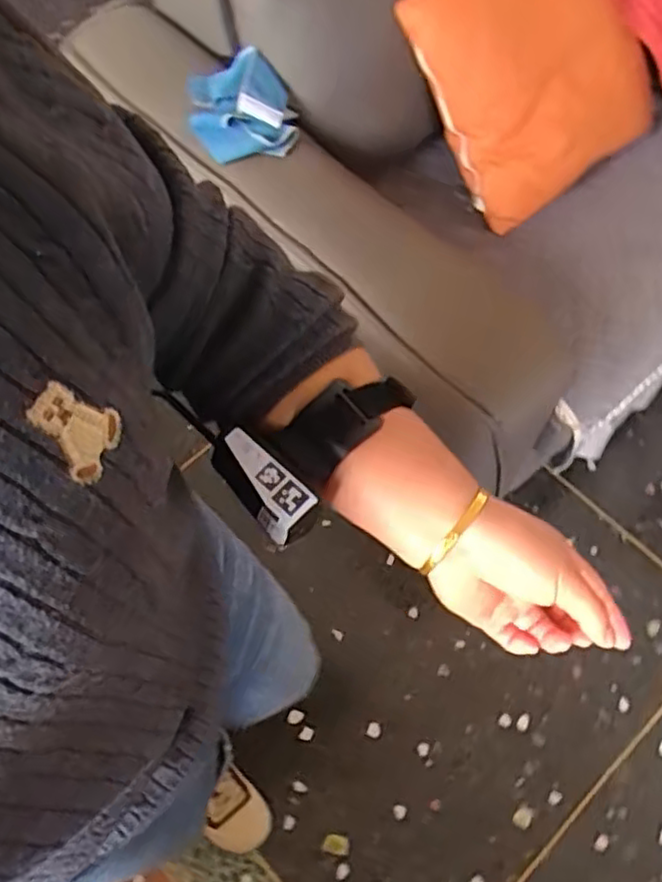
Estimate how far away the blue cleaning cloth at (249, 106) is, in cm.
99.6
